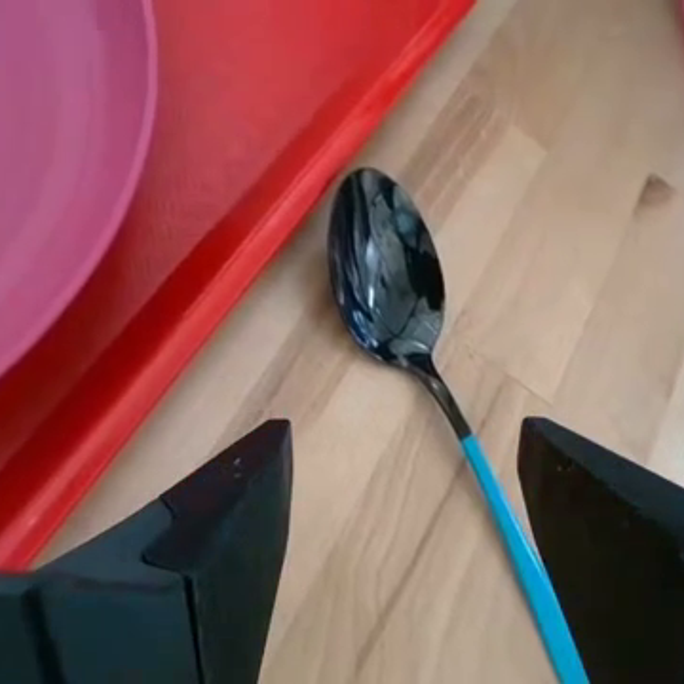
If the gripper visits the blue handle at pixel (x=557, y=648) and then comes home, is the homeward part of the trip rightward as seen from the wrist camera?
No.

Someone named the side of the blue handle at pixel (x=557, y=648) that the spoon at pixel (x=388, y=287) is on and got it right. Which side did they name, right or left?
Left.

